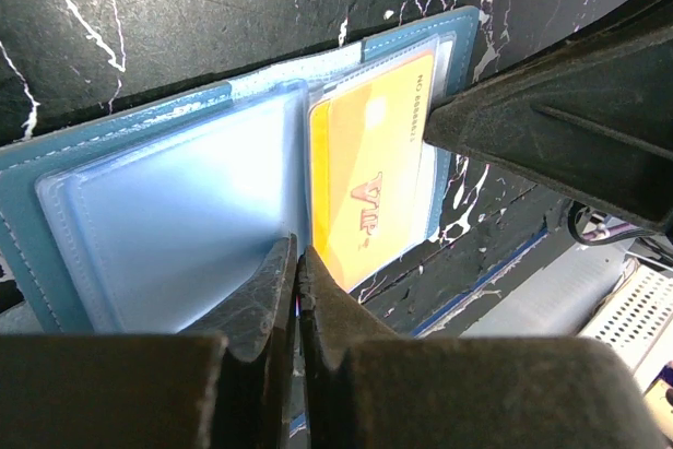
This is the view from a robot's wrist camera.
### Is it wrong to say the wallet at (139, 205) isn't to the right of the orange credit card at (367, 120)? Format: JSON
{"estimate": "no"}

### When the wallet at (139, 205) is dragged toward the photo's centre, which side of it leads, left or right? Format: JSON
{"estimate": "right"}

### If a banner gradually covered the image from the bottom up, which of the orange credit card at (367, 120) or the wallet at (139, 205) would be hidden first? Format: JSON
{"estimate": "the wallet"}

